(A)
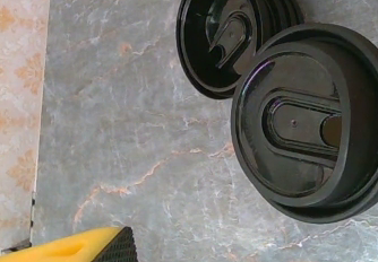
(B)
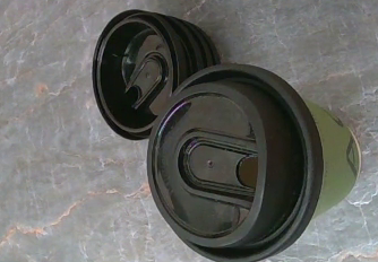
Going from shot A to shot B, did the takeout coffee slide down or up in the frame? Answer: down
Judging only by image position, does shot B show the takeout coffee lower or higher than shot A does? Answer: lower
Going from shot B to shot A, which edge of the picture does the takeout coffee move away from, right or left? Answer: left
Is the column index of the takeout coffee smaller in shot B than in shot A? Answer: yes
